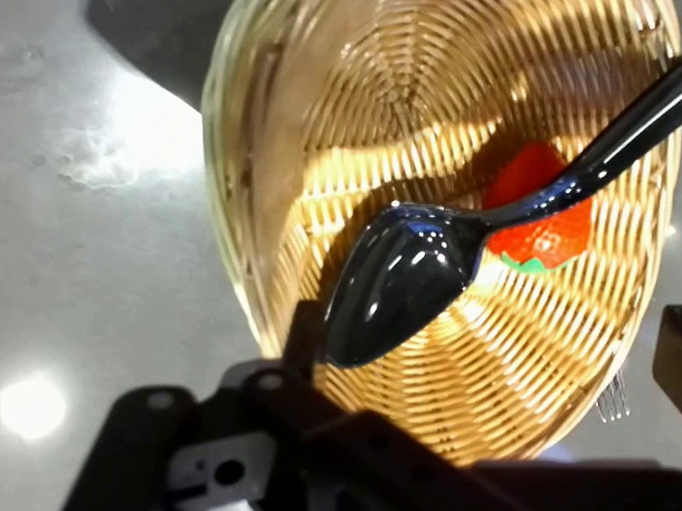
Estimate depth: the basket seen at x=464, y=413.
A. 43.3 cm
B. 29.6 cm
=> B.
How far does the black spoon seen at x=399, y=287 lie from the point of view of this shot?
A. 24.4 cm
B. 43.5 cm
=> A.
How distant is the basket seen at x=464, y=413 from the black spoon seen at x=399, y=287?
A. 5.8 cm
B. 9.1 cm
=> B.
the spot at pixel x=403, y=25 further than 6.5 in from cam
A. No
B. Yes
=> B.
